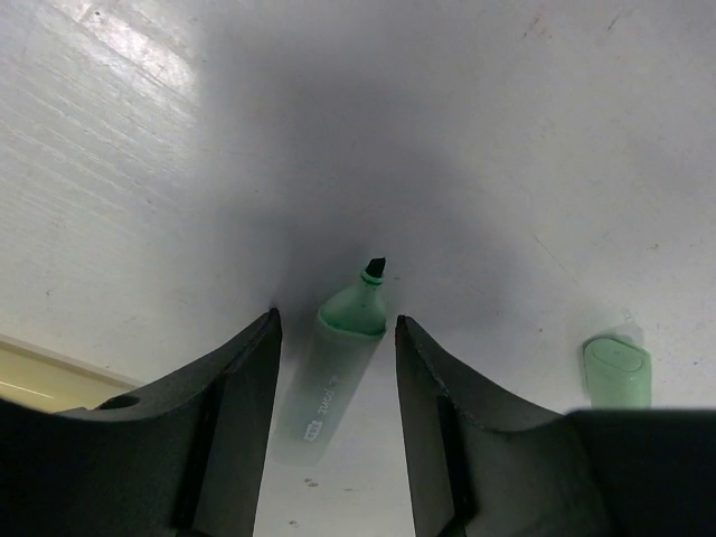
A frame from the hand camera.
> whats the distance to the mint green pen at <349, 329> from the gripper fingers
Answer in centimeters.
The gap is 0.6 centimeters.
